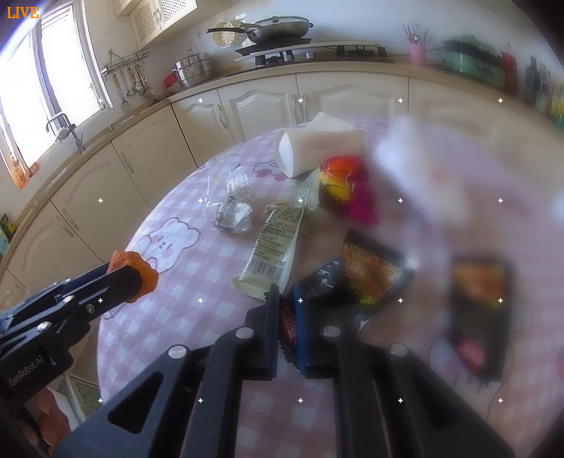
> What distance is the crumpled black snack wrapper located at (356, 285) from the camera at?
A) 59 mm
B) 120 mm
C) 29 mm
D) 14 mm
B
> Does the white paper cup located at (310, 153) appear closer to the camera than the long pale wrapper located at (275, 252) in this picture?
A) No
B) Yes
A
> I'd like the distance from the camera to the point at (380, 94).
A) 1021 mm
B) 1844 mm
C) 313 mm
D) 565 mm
D
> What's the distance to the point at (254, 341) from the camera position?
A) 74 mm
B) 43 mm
A
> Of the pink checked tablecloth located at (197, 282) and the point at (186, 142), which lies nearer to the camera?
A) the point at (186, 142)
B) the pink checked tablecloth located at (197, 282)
B
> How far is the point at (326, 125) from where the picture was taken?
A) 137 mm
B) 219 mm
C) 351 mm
B
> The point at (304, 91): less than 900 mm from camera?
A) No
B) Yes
B
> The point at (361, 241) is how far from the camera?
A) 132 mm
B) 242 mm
A
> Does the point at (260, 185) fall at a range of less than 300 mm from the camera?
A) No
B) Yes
B
